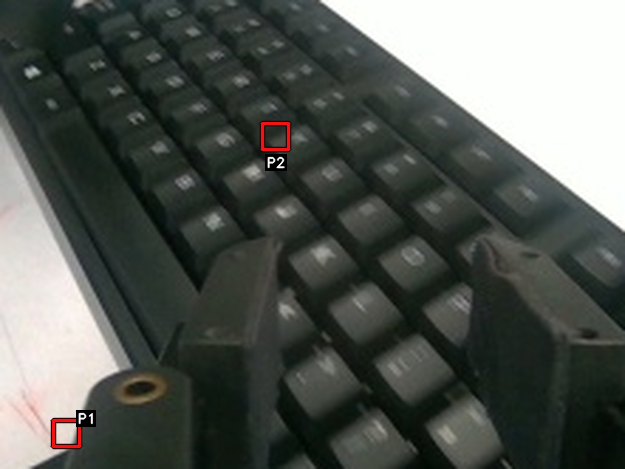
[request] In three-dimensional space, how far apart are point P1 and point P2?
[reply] 10.6 centimeters.
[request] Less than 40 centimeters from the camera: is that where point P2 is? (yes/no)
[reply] Yes.
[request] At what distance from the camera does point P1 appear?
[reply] 15.9 centimeters.
